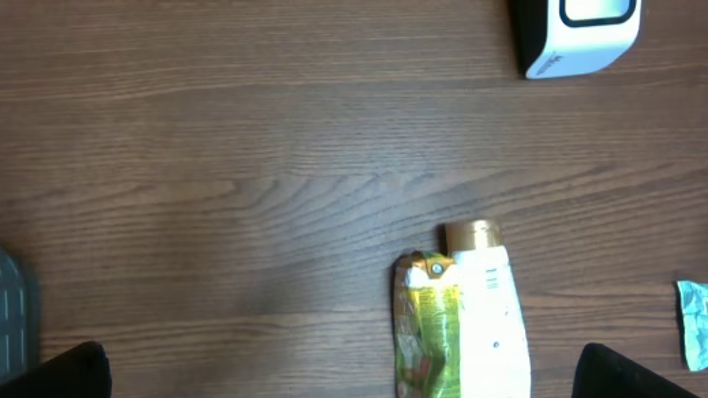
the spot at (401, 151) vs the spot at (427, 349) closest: spot at (427, 349)
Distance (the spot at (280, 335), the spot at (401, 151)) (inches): 8
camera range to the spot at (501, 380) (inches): 15
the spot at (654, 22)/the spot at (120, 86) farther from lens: spot at (654, 22)
